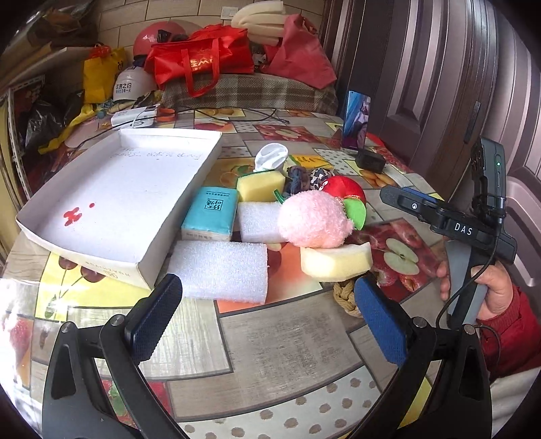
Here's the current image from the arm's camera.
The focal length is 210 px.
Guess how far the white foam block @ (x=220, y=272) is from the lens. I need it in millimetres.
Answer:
170 millimetres
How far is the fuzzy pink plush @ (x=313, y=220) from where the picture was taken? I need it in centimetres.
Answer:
18.2 centimetres
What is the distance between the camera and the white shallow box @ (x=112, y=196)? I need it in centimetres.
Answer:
23.4 centimetres
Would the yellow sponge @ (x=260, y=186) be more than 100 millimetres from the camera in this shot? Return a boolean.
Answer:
true
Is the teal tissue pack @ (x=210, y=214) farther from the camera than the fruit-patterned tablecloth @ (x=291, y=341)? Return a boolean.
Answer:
true
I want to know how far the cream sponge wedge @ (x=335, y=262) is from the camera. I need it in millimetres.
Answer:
159 millimetres
